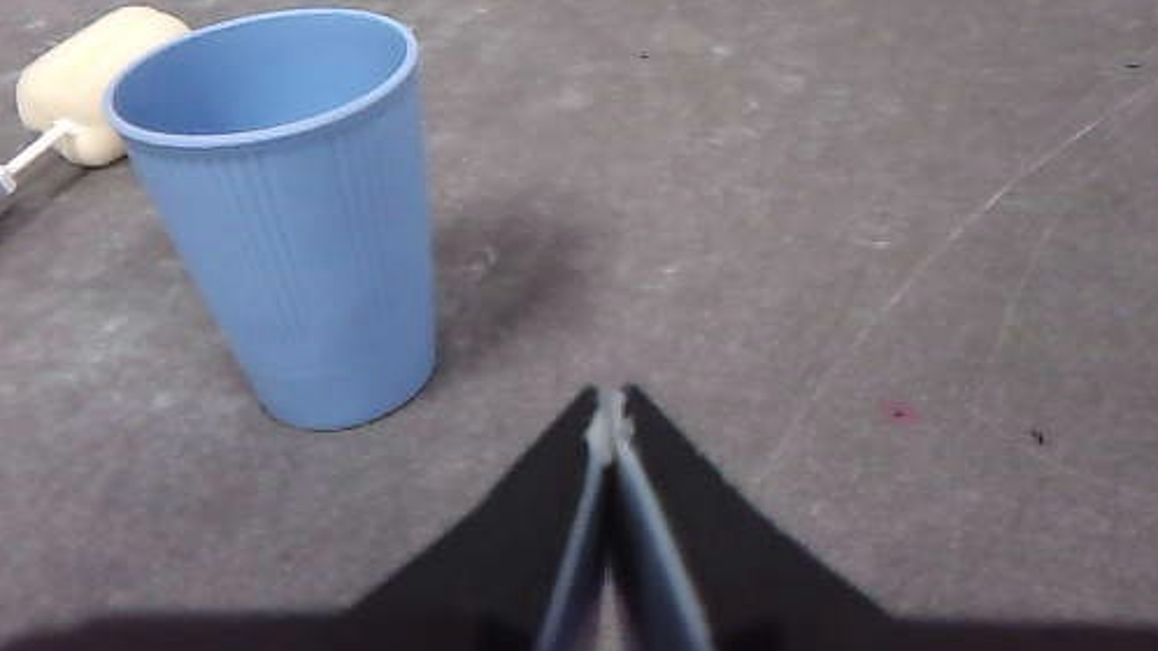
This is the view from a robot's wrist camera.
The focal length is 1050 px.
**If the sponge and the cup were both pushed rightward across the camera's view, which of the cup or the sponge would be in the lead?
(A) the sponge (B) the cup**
(B)

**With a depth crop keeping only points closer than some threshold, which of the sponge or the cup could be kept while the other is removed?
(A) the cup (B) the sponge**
(A)

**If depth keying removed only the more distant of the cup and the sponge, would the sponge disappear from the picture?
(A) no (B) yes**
(B)

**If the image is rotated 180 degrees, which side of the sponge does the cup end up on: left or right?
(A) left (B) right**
(A)

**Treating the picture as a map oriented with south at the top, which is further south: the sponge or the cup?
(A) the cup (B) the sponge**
(B)

